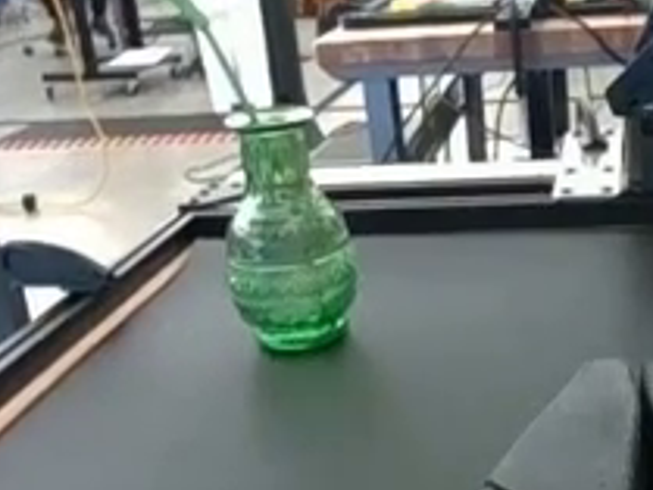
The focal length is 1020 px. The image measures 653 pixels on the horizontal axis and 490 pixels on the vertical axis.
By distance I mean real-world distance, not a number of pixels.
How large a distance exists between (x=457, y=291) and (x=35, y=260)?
28.2 cm

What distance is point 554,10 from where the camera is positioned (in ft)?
5.947

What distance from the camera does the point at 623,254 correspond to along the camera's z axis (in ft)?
2.251

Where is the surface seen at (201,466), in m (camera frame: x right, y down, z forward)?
(-0.058, 0.108, 0.520)

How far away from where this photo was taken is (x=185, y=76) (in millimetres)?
6328

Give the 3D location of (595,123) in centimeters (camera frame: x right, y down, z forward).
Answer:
(23.3, -10.6, 85.9)

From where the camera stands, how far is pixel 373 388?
0.565 metres

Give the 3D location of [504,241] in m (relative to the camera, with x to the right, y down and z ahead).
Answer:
(0.132, -0.002, 0.743)

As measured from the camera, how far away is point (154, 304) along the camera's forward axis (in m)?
0.737

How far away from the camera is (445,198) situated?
0.814 metres

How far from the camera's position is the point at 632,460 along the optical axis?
7.7cm

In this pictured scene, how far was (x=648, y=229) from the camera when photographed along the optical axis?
0.724 metres

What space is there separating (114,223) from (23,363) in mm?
3554

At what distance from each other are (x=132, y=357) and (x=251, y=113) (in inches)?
6.67

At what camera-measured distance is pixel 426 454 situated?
491 mm
